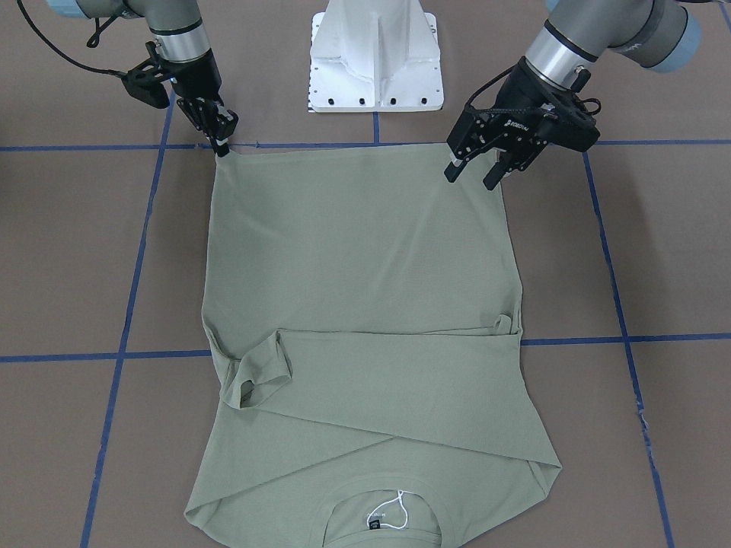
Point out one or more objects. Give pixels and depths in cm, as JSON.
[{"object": "olive green long-sleeve shirt", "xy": [362, 325], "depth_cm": 84.3}]
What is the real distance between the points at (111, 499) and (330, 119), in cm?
72.6
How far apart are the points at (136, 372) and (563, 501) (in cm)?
66.4
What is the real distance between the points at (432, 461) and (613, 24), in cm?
60.6
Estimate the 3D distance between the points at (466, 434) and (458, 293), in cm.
23.0
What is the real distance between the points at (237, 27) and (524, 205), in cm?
71.8
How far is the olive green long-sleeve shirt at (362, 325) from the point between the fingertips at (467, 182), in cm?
28.2
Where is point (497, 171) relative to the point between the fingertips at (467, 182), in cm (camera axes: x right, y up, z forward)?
4.2, 1.4, -0.3
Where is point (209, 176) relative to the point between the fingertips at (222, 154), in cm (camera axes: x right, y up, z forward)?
-2.7, -3.6, 1.1
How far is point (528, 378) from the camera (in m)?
0.820
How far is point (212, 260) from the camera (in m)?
0.876
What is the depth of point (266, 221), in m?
0.915
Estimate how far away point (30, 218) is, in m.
0.901
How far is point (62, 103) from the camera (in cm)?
100.9
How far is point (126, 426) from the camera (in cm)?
76.7
